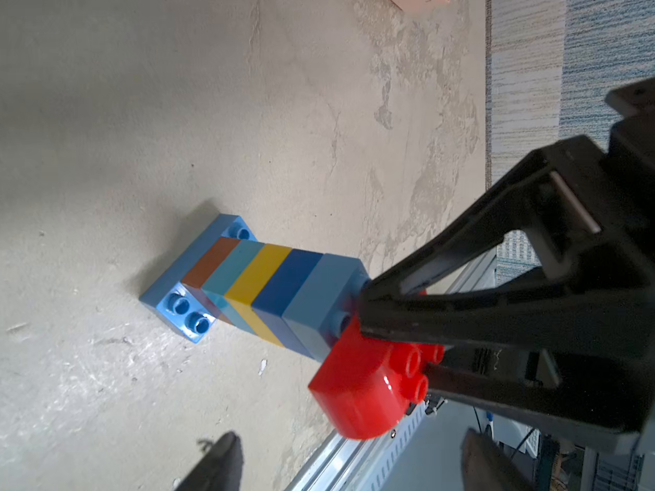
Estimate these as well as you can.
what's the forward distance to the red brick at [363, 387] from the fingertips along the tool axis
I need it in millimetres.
Approximately 16 millimetres.
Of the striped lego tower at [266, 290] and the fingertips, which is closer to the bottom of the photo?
The fingertips are closer to the bottom edge than the striped lego tower at [266, 290].
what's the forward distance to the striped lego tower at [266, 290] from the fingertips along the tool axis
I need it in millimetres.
Approximately 65 millimetres.
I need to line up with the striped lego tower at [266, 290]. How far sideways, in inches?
Around 1.6 inches to the left.
